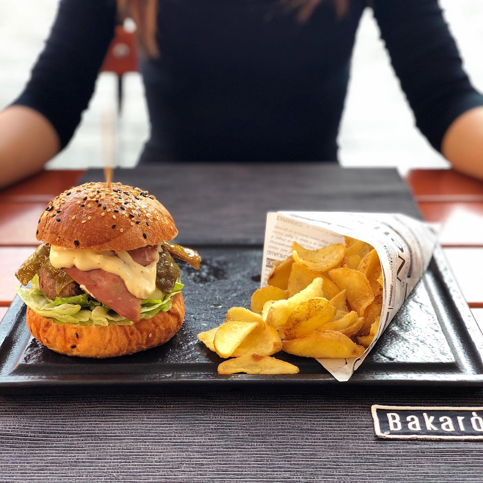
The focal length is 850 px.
[request] distance camera the sesame seed bun at (x=107, y=334)
[reply] ~0.552 m.
[request] Compute the depth of the potato wedge at (x=256, y=365) in camera coordinates.
[reply] ~0.537 m.
[request] How much distance separates the camera from point (x=141, y=229)?
[reply] ~0.560 m.
[request] How far is the fried potato chip at (x=323, y=345) from where the picture was taken?
[reply] ~0.538 m.
[request] the depth at the slice of bacon at (x=108, y=291)?
[reply] ~0.556 m.
[request] Give the depth of point (x=232, y=211) relative to the camera.
[reply] ~0.806 m.
[request] Tell me how far into the scene the hamburger sits, measured from the camera.
[reply] ~0.560 m.
[request] Does the newspaper cone appear closer to the camera than point (x=227, y=409) in this picture? (yes/no)
[reply] No.
